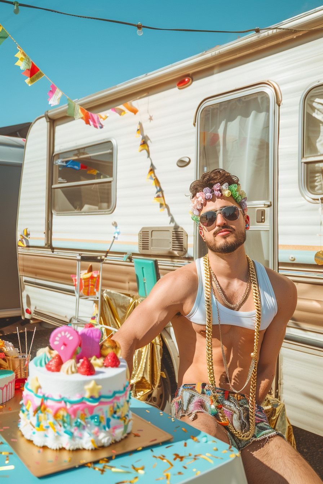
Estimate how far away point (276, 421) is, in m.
2.736
